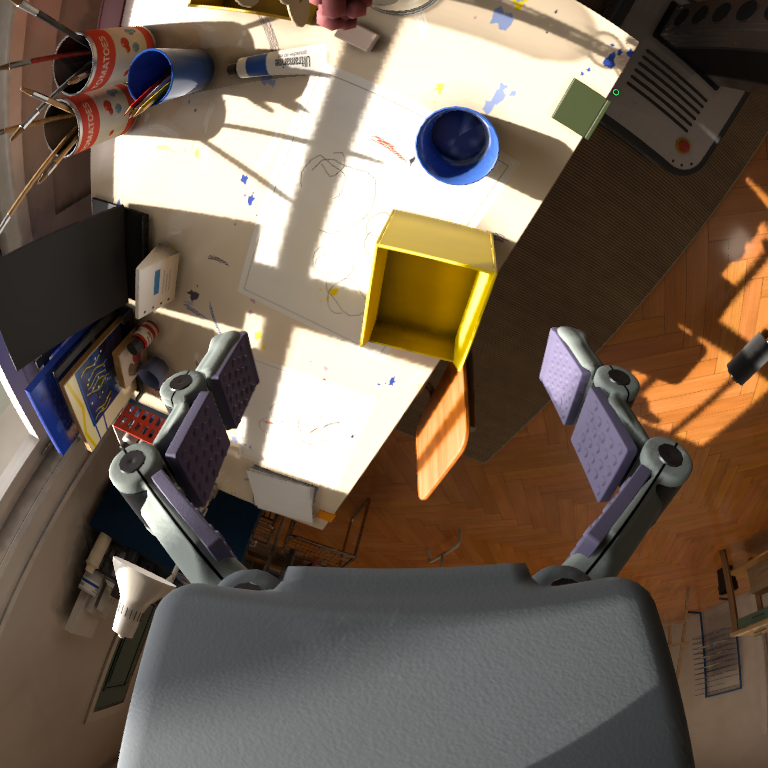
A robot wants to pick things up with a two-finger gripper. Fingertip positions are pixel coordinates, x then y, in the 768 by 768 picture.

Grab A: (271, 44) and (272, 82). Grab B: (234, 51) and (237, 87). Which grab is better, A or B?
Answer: A

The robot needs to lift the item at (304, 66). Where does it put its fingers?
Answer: [[273, 45], [275, 82]]

